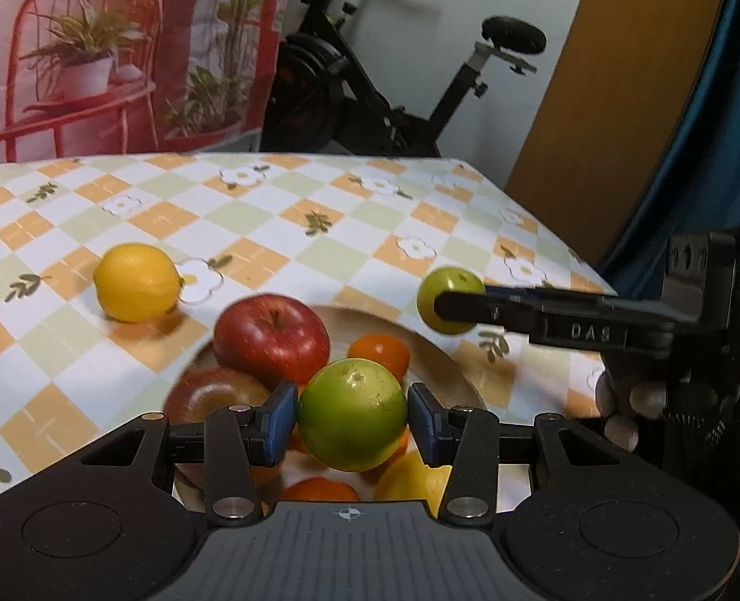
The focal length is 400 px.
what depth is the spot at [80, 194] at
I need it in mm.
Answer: 351mm
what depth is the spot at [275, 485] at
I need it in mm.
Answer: 192mm
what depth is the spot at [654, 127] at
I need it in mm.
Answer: 661mm
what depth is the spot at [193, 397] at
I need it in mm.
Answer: 164mm
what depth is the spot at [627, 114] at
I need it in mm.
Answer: 681mm
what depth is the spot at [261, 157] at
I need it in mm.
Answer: 513mm
